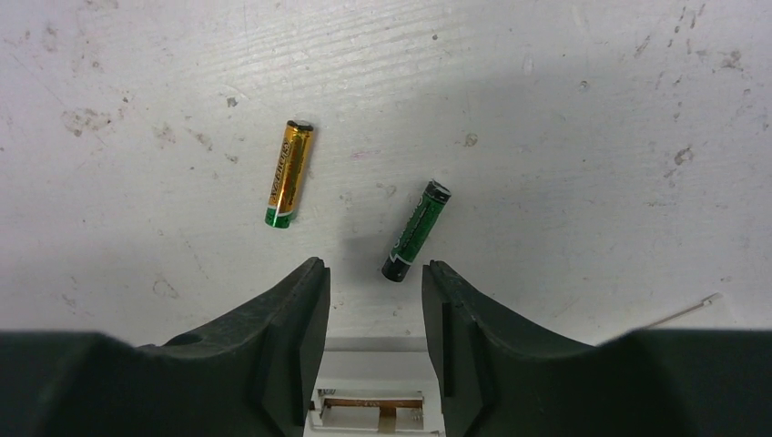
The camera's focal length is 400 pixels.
**Question:** From the camera's angle, does the gold-orange battery at <299, 132> head right if it's pushed at the dark battery at <435, 196>? Format: JSON
**Answer:** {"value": "yes"}

**Question:** Suppose the gold-orange battery at <299, 132> is dragged straight away from the dark battery at <435, 196>. Which way does it move in the camera's view, right or left? Format: JSON
**Answer:** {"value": "left"}

